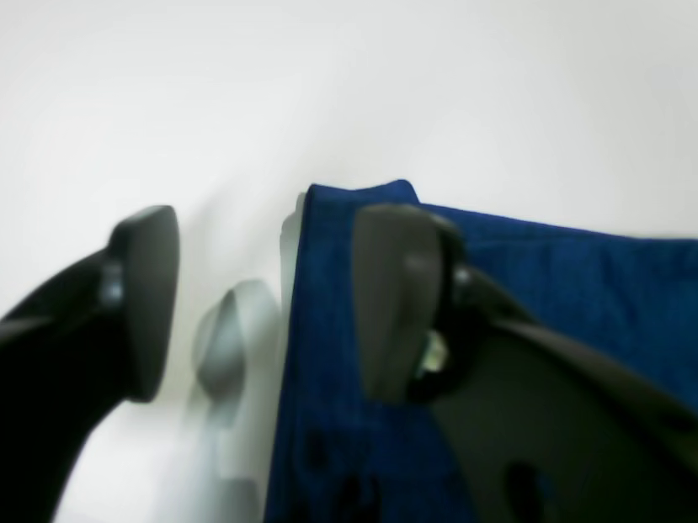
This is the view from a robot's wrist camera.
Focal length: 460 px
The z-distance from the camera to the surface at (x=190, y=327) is 155 mm.
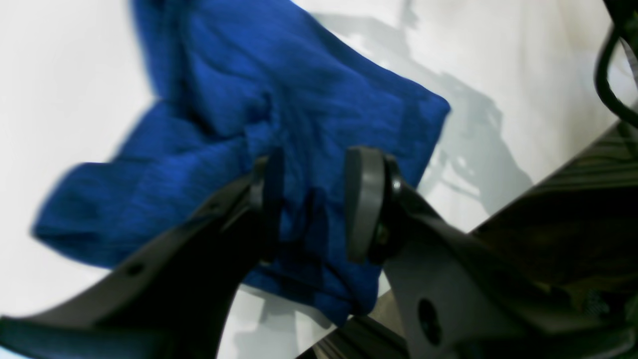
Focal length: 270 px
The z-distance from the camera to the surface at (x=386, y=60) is 226 mm.
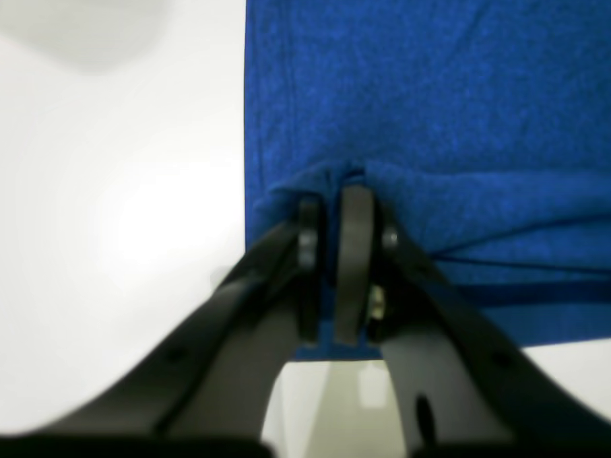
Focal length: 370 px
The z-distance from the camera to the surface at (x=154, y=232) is 186 mm.
